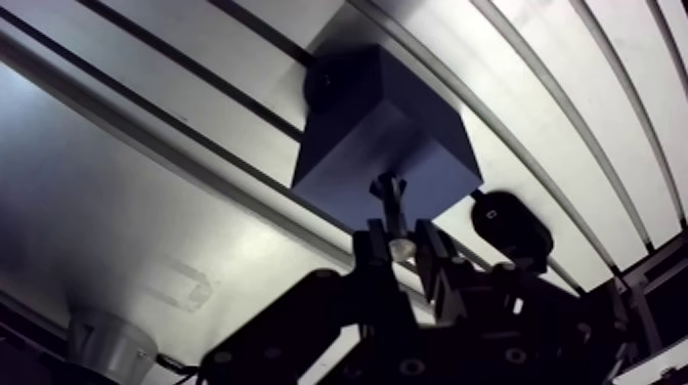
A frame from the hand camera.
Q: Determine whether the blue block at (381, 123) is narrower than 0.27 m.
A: Yes
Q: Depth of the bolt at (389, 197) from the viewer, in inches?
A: 7.4 in
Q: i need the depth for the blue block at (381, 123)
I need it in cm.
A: 17.9 cm
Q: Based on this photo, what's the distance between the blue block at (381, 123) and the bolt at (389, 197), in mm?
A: 35 mm
